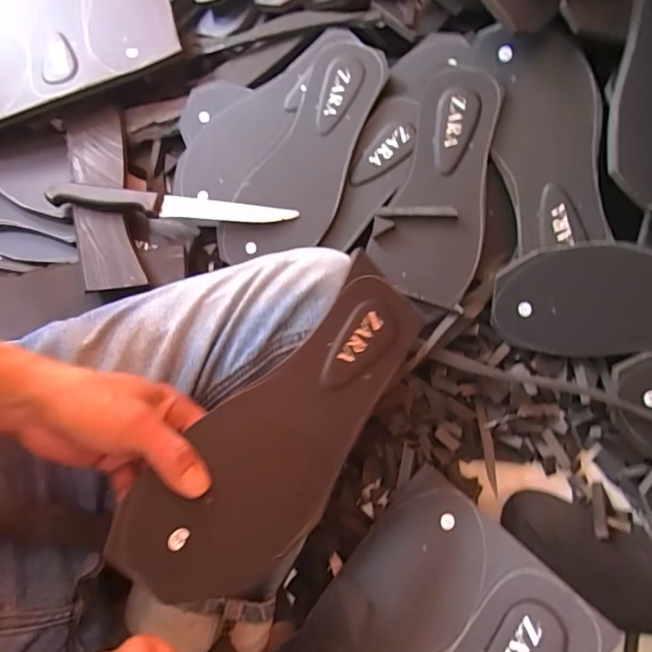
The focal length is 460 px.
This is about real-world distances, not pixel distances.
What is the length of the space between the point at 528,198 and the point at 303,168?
0.725ft

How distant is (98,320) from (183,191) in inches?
7.51

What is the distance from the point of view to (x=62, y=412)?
0.846 ft

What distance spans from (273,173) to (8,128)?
31.9 cm

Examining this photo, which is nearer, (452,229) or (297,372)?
(297,372)

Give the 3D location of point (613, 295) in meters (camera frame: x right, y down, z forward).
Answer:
(0.247, -0.026, 0.397)

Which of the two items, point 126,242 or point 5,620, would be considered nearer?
point 5,620

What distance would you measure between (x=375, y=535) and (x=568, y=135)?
1.292ft

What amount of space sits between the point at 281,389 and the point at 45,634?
0.741ft

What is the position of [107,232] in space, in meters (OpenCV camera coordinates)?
(-0.223, -0.096, 0.472)

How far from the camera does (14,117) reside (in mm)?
502

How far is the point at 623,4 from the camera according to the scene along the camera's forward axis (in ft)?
1.25

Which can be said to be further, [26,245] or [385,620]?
[26,245]

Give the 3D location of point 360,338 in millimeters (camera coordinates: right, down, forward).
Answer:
(26, 9, 344)

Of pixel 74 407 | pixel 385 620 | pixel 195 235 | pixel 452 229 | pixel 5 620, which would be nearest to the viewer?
pixel 74 407

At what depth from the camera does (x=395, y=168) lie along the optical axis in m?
0.46

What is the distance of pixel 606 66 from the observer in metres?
0.40

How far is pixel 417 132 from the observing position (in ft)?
1.47

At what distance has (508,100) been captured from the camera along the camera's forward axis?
1.426 ft

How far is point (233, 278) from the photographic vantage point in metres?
0.37

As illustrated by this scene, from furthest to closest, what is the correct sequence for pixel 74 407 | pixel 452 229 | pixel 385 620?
pixel 452 229 > pixel 385 620 > pixel 74 407

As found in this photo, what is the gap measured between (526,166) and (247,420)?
34.7cm

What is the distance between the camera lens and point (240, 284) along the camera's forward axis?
0.36m
